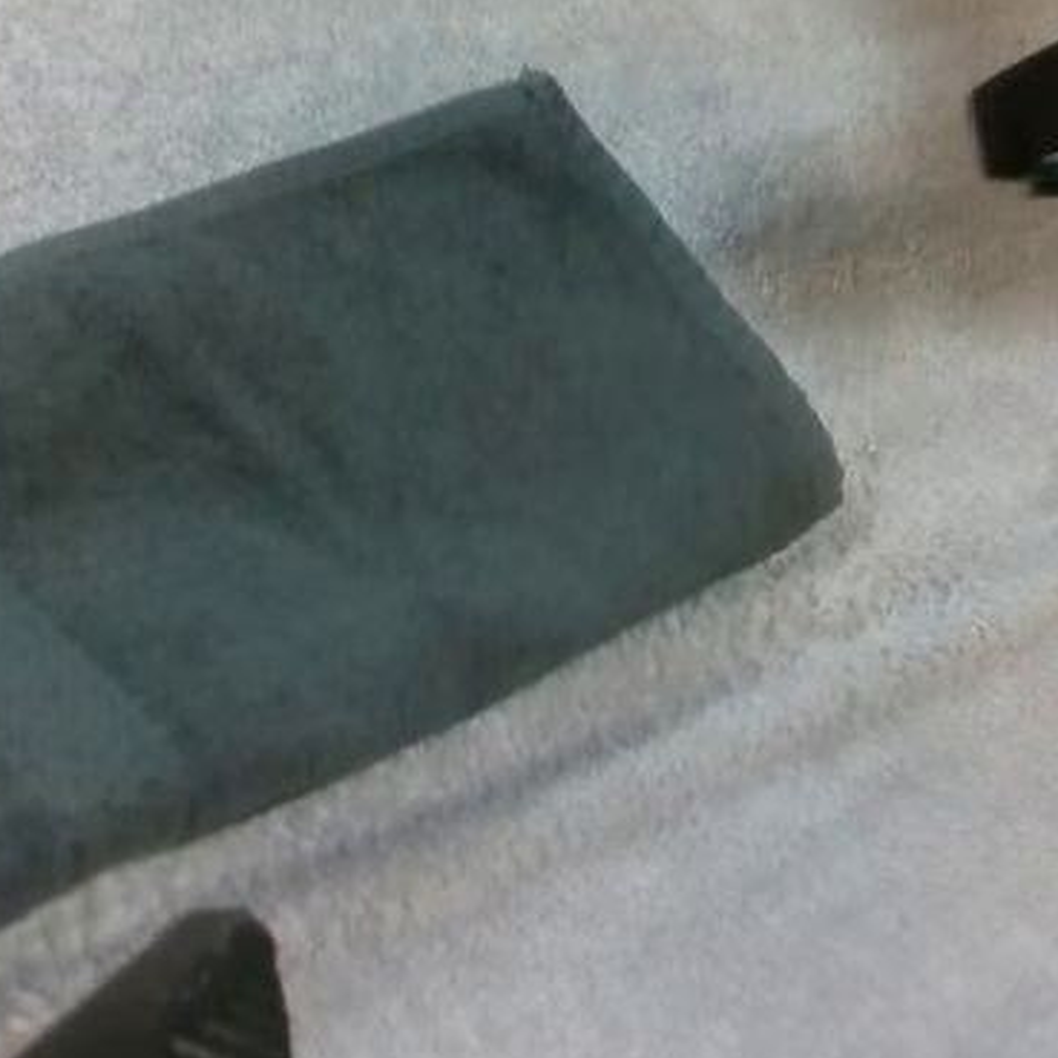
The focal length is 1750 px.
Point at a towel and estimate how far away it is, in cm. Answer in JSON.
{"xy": [297, 527], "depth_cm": 41.6}
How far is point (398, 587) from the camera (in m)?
0.422
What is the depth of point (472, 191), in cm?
48.6
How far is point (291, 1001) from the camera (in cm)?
37.6
